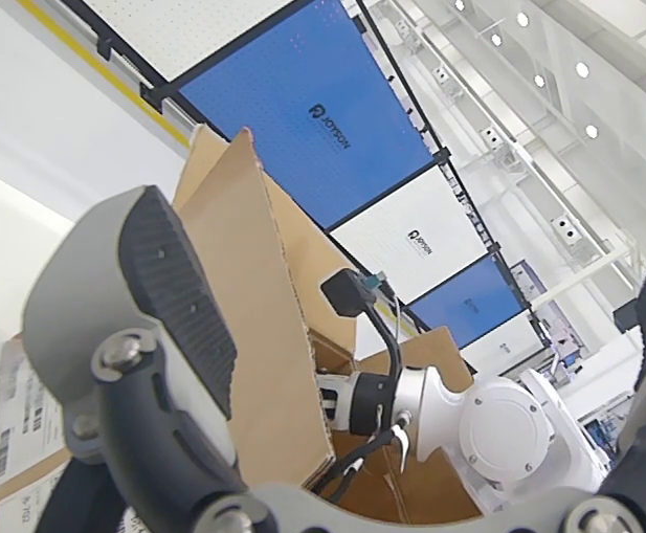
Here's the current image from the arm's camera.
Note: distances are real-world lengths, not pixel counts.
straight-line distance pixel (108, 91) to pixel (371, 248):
2.2 m
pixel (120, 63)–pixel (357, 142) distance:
1.4 m
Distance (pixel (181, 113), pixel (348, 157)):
1.0 m
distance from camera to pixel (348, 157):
3.2 m
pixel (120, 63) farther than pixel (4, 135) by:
0.8 m
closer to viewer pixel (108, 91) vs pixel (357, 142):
pixel (108, 91)
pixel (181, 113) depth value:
2.7 m
